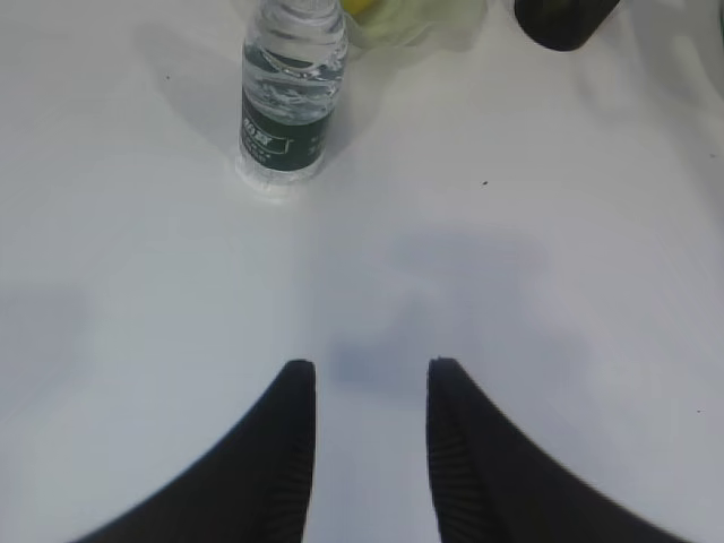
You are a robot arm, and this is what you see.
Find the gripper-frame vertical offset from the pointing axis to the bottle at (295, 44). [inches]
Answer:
Move the gripper 2.7 in up.
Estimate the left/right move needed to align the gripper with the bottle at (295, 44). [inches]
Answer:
About 1.5 in to the left, I think.
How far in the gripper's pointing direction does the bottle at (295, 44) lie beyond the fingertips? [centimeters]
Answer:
Roughly 20.0 cm.
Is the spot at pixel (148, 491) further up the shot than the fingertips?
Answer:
No.
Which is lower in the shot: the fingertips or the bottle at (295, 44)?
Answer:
In the shot, the fingertips appear lower than the bottle at (295, 44).
